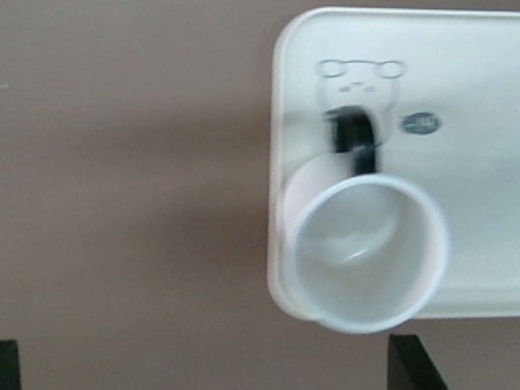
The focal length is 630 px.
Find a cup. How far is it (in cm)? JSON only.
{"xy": [364, 236], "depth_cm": 45.0}
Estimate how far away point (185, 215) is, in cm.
43.8
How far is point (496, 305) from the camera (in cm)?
46.5
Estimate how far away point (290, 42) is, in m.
0.421
